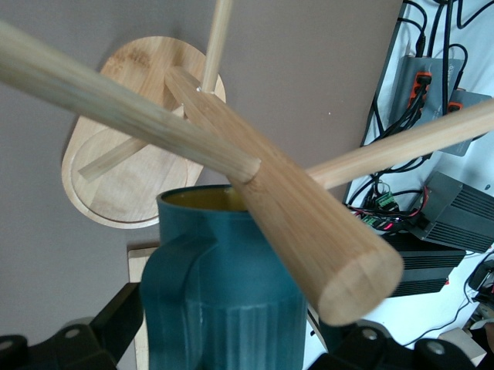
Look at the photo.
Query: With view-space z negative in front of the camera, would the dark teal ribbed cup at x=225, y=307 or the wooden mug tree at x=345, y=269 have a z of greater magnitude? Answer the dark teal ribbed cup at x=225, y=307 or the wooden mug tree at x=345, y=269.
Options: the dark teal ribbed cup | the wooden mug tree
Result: the dark teal ribbed cup
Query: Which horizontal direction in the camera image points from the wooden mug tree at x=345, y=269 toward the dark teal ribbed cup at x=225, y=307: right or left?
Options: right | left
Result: left
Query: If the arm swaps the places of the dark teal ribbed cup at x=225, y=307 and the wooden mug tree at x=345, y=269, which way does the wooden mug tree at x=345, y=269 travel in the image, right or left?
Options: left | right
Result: left
